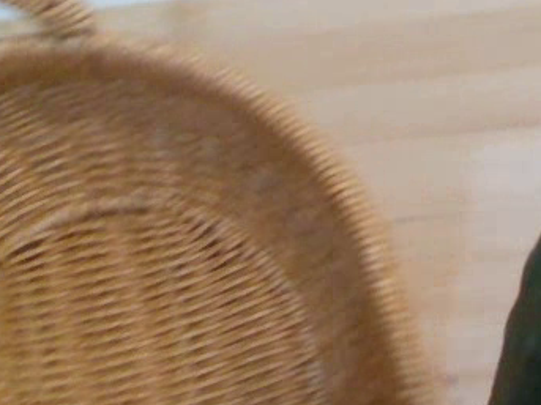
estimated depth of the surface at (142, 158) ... 391 millimetres.
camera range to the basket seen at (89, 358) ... 387 millimetres.
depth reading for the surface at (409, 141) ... 376 millimetres.
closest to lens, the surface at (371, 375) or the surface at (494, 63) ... The surface at (371, 375).
